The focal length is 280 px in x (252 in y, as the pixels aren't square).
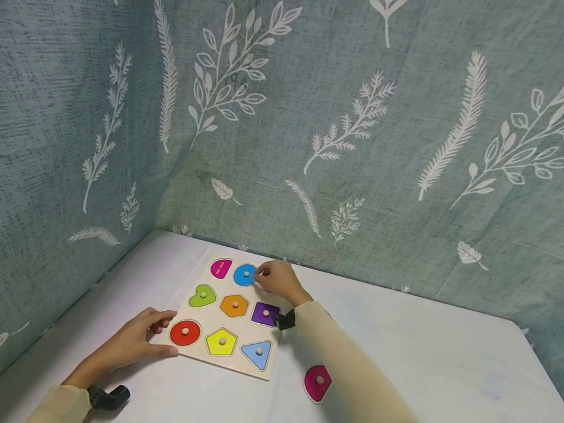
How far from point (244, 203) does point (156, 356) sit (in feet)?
1.368

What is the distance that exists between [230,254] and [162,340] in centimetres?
29.2

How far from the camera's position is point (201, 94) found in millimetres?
615

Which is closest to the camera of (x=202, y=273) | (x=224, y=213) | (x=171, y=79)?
(x=171, y=79)

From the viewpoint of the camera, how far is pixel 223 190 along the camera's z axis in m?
0.743

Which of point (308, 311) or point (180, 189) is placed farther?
point (180, 189)

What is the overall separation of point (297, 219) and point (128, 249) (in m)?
0.433

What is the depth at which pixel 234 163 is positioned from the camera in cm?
70.6

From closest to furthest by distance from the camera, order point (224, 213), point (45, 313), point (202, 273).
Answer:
point (45, 313) < point (202, 273) < point (224, 213)

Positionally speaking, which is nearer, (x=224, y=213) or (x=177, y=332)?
(x=177, y=332)

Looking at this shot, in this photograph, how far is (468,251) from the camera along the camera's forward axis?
0.698m

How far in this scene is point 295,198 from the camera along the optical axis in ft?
2.329

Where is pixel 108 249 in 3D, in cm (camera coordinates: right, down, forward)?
(-35.2, 8.6, 55.5)

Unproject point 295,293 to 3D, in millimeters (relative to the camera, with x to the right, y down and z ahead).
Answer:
(26, 181, 570)

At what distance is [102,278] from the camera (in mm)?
630

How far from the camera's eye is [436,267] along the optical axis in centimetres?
73.3

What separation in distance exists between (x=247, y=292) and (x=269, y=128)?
42.5 cm

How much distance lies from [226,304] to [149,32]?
582 millimetres

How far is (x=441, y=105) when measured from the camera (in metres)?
0.569

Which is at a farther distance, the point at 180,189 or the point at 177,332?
the point at 180,189

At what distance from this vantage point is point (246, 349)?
54.9 centimetres

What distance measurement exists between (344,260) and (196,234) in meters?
0.422

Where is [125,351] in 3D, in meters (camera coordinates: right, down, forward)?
(-0.256, 0.254, 0.450)
